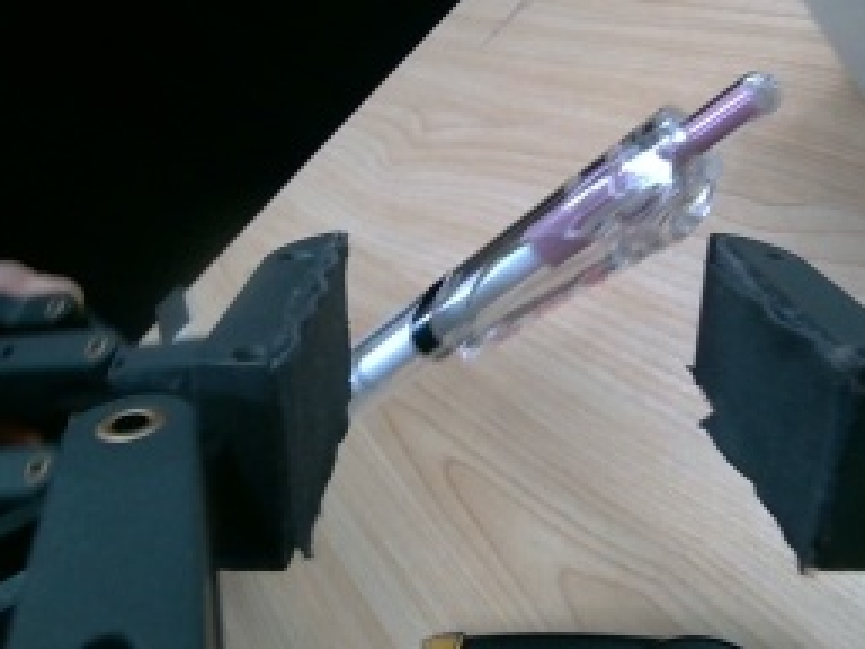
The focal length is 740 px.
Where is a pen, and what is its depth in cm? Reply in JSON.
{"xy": [633, 201], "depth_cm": 9.7}
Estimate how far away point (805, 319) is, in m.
0.07
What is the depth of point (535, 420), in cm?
22.9
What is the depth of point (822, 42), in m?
0.26
